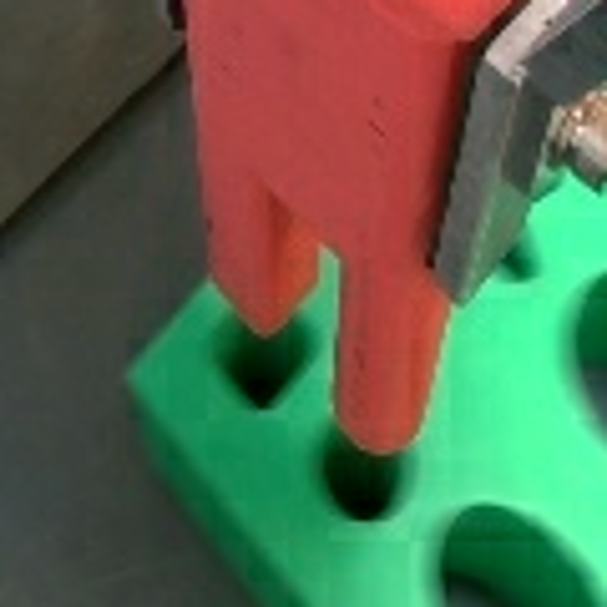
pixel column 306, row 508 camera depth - 21.4 centimetres
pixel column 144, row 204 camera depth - 31.0 centimetres
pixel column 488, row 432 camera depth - 22.5 centimetres
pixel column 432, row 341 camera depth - 16.4 centimetres
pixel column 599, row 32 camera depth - 9.9 centimetres
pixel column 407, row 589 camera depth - 20.7 centimetres
